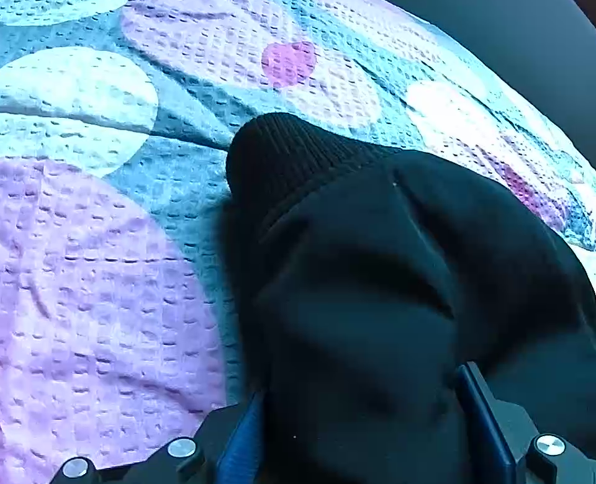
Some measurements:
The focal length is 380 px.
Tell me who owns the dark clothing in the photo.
The photo can't show who owns the dark clothing.
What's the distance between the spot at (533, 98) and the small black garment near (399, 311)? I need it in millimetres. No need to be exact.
774 mm
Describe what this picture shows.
A gripper is at a black piece of clothing with a ribbed edge, lying on a textured fabric with colorful round spots.
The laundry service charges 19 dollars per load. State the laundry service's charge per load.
19 dollars per load
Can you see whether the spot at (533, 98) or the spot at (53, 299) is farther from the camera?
The spot at (533, 98)
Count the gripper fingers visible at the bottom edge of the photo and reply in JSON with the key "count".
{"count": 2}
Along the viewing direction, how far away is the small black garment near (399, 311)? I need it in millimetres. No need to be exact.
100 mm
